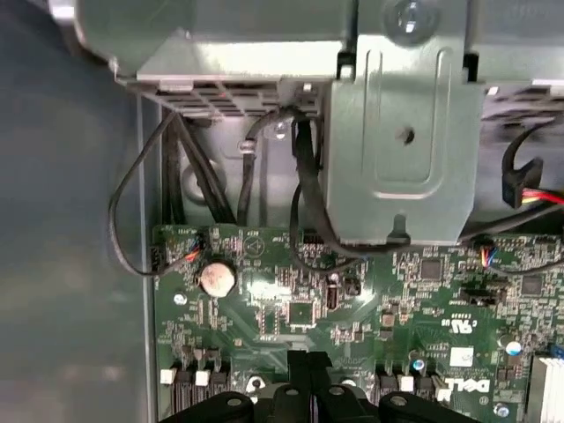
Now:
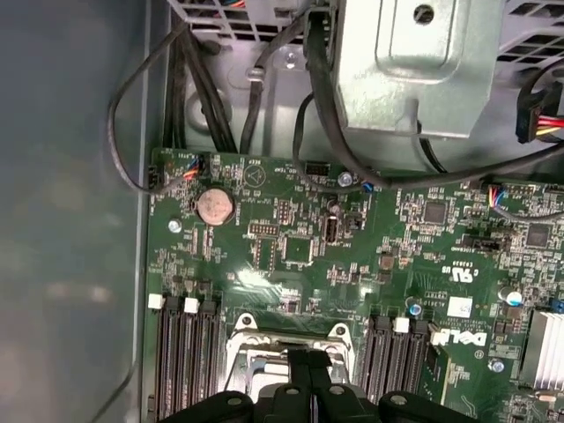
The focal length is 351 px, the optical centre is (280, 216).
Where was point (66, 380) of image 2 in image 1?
out of view
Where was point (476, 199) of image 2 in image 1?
[469, 254]
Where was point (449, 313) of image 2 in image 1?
[452, 363]
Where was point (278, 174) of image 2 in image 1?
[276, 244]
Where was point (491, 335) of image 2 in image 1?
[494, 381]
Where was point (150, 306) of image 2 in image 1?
[162, 381]
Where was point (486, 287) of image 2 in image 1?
[485, 336]
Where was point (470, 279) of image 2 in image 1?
[469, 330]
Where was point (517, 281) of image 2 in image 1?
[515, 329]
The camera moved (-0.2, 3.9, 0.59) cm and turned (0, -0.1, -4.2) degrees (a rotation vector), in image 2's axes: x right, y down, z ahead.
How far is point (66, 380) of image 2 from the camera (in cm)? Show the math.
Match in image 1: out of view, so can't triangulate
Depth by eye ≈ 14.5 cm
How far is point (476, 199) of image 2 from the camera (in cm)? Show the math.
Match in image 1: (469, 254)
Lens distortion: small
With the camera's turn undone = (469, 254) rotated by (0, 0.1, 4.2) degrees = (466, 268)
Shift in y = 268 − 199 = 69 px
Pixels from centre = 268 − 216 = 52 px
Depth = (focal length × move down − pixels from centre × move ahead) ÷ shift = (351 × 3.9 − 52 × 0.59) ÷ 69 = (1368.9 − 30.68) ÷ 69 = 1338.22 ÷ 69 = 19.4 cm
